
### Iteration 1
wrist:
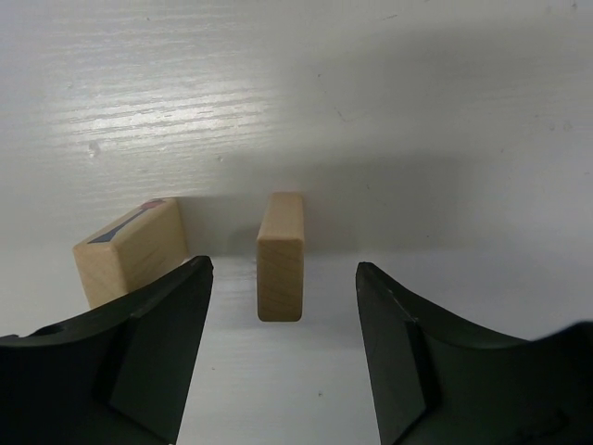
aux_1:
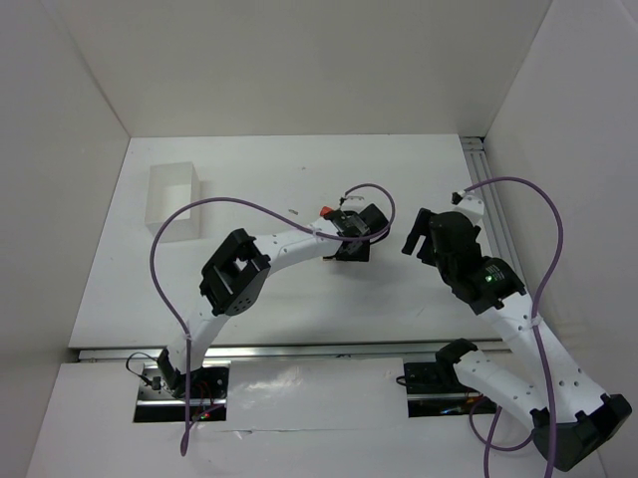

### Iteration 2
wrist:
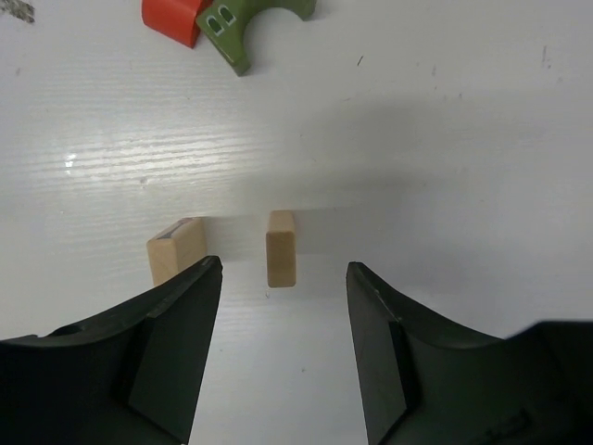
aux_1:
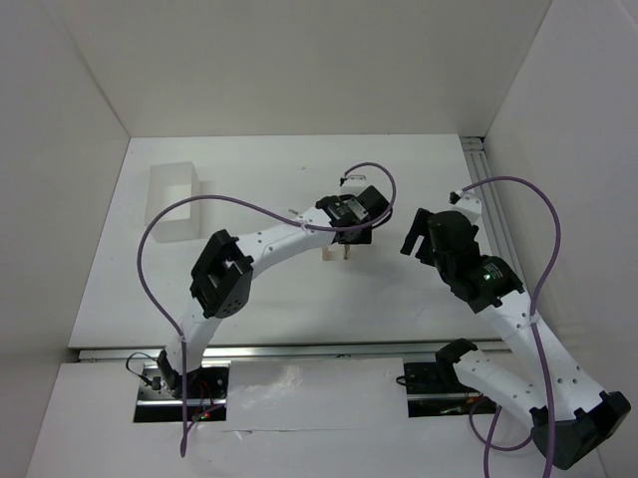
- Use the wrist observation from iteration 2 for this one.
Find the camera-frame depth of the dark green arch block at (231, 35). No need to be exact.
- The dark green arch block at (231, 35) sits about 0.19 m away.
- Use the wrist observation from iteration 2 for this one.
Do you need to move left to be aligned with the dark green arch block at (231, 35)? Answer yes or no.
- Yes
